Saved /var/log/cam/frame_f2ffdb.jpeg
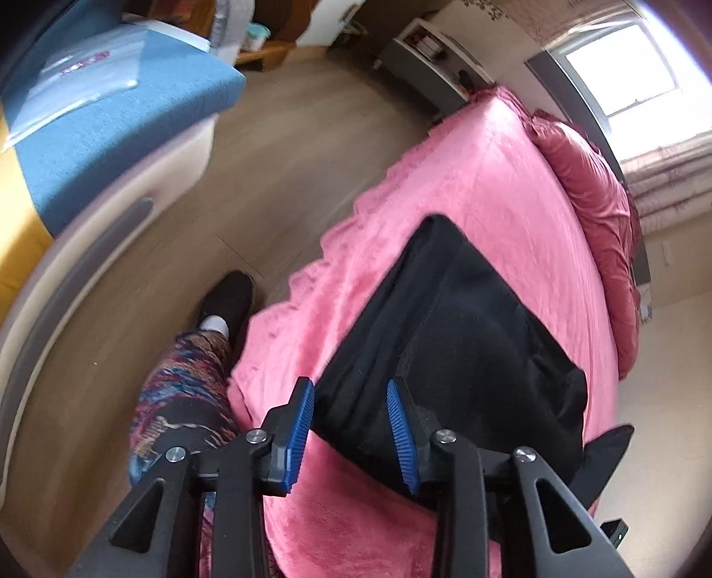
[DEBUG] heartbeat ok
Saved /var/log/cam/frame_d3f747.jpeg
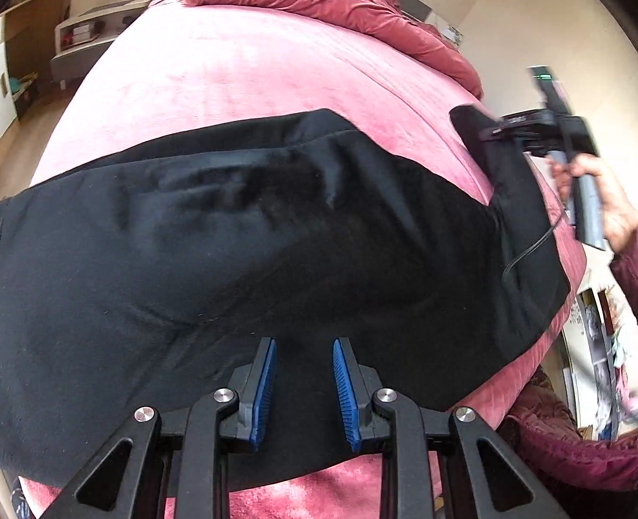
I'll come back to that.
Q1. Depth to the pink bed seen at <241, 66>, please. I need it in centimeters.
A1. 28.1

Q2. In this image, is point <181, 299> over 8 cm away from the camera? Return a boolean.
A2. true

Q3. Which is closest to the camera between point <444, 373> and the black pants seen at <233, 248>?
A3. black pants seen at <233, 248>

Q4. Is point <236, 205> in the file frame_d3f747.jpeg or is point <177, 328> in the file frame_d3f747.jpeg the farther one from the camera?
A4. point <236, 205> in the file frame_d3f747.jpeg

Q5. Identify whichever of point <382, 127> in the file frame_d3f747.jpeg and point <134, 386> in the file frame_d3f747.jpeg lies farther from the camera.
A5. point <382, 127> in the file frame_d3f747.jpeg

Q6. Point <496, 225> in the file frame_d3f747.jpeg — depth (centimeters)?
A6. 29.8

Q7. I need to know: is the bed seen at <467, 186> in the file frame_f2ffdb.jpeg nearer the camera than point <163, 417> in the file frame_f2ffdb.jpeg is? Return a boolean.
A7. false

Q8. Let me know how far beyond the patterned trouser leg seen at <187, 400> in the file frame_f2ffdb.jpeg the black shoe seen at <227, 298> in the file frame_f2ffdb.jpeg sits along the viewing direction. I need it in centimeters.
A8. 31.5

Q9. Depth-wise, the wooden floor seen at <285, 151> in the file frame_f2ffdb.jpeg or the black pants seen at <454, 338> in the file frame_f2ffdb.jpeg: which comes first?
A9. black pants

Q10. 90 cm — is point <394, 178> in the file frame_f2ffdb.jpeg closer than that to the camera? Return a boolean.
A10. true

